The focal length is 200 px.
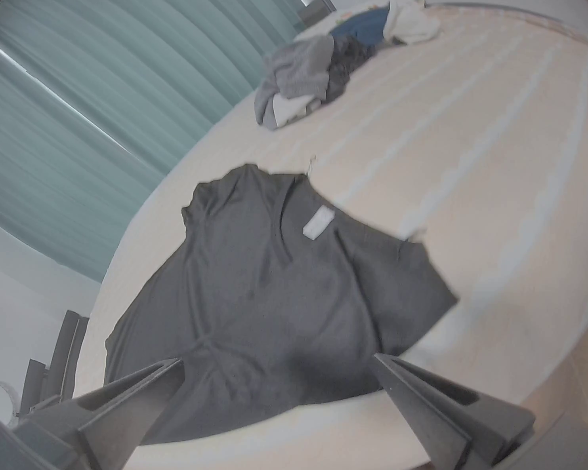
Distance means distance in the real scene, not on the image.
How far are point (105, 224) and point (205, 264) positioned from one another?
6.754ft

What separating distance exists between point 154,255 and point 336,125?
1.647 feet

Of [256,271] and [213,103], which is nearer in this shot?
[256,271]

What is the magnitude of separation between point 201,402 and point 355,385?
0.505ft

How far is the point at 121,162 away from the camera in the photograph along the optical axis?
50.29 inches

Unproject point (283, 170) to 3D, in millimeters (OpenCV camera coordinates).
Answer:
(-16, -99, 311)

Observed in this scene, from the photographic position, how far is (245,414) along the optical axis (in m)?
0.126

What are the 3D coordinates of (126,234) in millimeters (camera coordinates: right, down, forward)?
(-1046, -28, 1046)

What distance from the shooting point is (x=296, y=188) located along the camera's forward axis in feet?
0.851

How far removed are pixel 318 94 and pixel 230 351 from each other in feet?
1.387

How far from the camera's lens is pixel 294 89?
34.7 centimetres

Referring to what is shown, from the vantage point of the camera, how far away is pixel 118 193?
4.602 ft

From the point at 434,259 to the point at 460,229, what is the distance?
0.032 metres

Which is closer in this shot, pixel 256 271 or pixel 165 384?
pixel 165 384

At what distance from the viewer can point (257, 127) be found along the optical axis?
1.718ft

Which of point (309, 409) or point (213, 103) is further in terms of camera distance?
point (213, 103)

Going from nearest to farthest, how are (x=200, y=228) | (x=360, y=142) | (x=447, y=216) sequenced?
1. (x=447, y=216)
2. (x=360, y=142)
3. (x=200, y=228)

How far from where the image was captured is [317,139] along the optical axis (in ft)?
1.014

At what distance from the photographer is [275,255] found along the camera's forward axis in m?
0.215

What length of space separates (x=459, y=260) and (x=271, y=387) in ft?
0.542

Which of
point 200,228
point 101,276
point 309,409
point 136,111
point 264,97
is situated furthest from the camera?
point 101,276

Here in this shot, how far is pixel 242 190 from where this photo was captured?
0.330 meters

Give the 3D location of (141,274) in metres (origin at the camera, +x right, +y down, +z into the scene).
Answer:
(-0.404, 0.098, 0.449)
